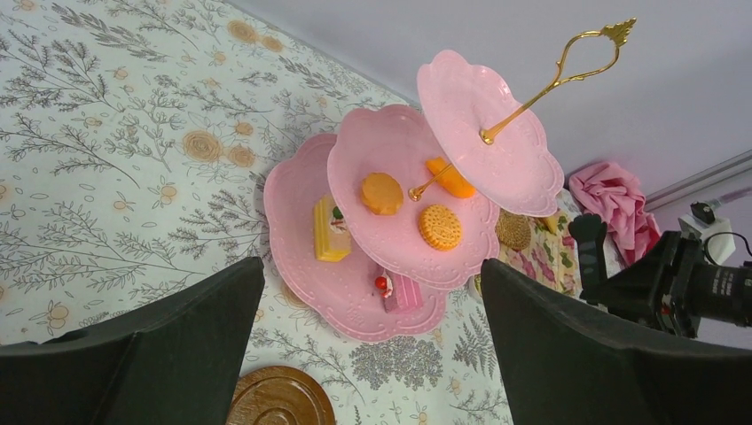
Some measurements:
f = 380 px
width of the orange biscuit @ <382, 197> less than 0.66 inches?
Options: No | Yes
No
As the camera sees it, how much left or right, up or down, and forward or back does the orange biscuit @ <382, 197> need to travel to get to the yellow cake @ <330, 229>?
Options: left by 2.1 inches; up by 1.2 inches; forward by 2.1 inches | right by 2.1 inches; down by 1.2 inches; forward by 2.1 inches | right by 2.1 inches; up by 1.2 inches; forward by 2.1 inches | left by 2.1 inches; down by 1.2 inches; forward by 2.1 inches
left by 2.1 inches; down by 1.2 inches; forward by 2.1 inches
